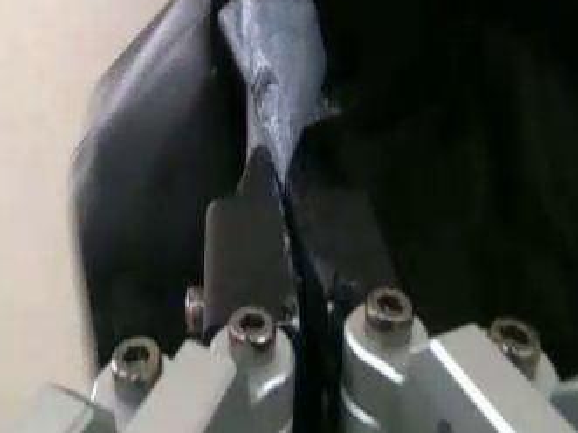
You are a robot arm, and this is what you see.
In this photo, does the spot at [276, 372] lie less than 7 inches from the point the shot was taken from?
Yes.
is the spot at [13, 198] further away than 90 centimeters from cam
No.
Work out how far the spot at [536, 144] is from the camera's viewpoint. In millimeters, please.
203
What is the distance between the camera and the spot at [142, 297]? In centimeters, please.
24.4
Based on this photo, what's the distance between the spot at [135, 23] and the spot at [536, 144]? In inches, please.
8.1
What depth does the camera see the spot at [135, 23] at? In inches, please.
11.9
